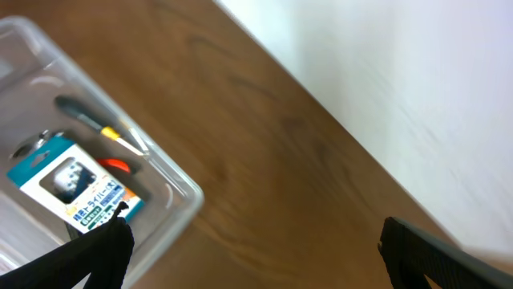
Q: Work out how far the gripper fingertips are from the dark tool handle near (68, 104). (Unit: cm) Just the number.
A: 40.4
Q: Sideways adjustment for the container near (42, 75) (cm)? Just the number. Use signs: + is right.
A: -31.8
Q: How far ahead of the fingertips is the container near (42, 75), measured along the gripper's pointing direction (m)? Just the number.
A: 0.316
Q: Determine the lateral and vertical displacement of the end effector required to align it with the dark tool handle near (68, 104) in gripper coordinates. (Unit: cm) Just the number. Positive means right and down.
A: (-27.5, 3.4)
